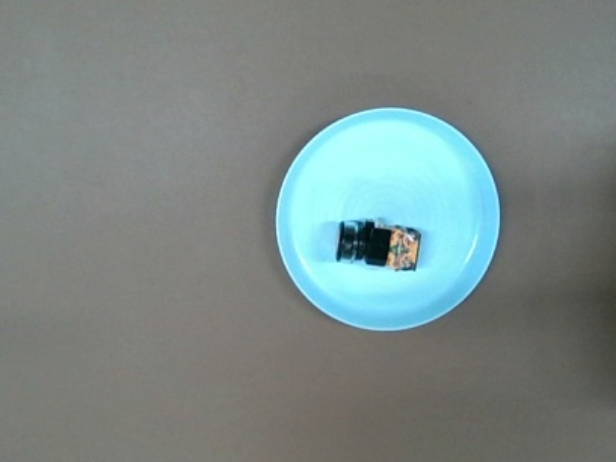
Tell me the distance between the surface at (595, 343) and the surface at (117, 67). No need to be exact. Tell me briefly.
My estimate is 19 inches.

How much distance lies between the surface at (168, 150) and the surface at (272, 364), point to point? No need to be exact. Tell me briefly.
I get 8 inches.

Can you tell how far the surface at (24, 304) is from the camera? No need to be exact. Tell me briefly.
It's about 21 inches away.

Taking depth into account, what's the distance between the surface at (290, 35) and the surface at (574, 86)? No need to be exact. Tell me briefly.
~9 inches

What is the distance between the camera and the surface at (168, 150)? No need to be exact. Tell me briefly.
20 inches from the camera.

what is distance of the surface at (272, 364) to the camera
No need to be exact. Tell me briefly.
Around 21 inches.

